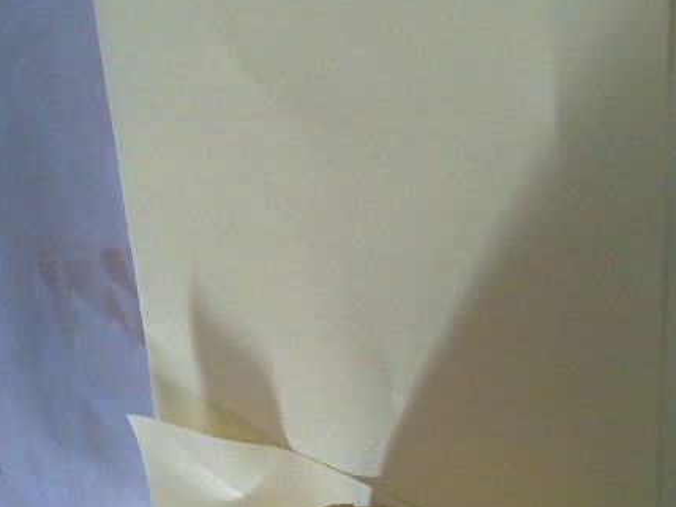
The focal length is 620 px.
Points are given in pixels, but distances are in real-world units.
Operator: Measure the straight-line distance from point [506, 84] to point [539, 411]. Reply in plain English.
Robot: Point [506, 84] and point [539, 411] are 0.035 m apart.
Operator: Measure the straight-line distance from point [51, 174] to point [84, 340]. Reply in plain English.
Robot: Point [51, 174] and point [84, 340] are 0.039 m apart.
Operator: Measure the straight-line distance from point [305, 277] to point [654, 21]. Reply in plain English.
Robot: Point [305, 277] and point [654, 21] are 0.054 m apart.
